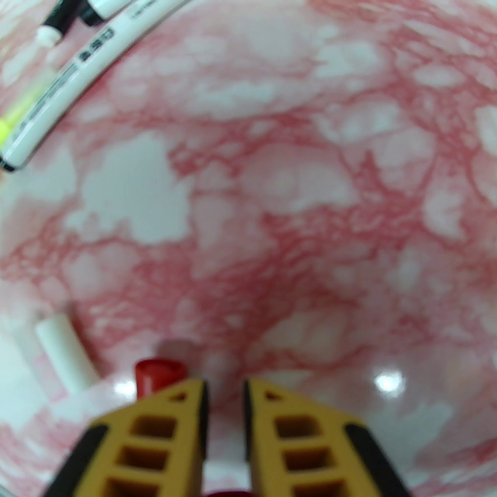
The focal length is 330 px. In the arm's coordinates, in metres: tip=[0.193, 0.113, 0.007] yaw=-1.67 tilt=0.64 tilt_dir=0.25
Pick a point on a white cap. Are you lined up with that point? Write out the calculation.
White cap: at (66, 353)
Where the gripper would land, going straight down: (242, 386)
Offset right in the picture: about -0.064 m
Offset up in the picture: about 0.007 m
Picture right, in the arm's axes = (cos(yaw), sin(yaw)) = (cos(-1.67), sin(-1.67)) = (-0.099, -0.995)
Picture up, in the arm's axes = (-sin(yaw), cos(yaw)) = (0.995, -0.099)
Move = offset right * picture right + offset up * picture up = -0.064 * (-0.099, -0.995) + 0.007 * (0.995, -0.099) = (0.013, 0.063) m
New position = tip + move = (0.193, 0.113) + (0.013, 0.063) = (0.206, 0.176) m
Length of the move = sqrt(0.013^2 + 0.063^2) = 0.064 m
Lined up (within 0.02 m)? 0.064 >= 0.02, so no
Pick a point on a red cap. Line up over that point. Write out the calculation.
Red cap: at (159, 372)
Where the gripper would land, going straight down: (242, 386)
Offset right in the picture: about -0.025 m
Offset up in the picture: about 0.006 m
Picture right, in the arm's axes = (cos(yaw), sin(yaw)) = (cos(-1.67), sin(-1.67)) = (-0.099, -0.995)
Picture up, in the arm's axes = (-sin(yaw), cos(yaw)) = (0.995, -0.099)
Move = offset right * picture right + offset up * picture up = -0.025 * (-0.099, -0.995) + 0.006 * (0.995, -0.099) = (0.008, 0.024) m
New position = tip + move = (0.193, 0.113) + (0.008, 0.024) = (0.201, 0.137) m
Length of the move = sqrt(0.008^2 + 0.024^2) = 0.025 m
Lined up to begin with (within 0.02 m)? 0.025 >= 0.02, so no
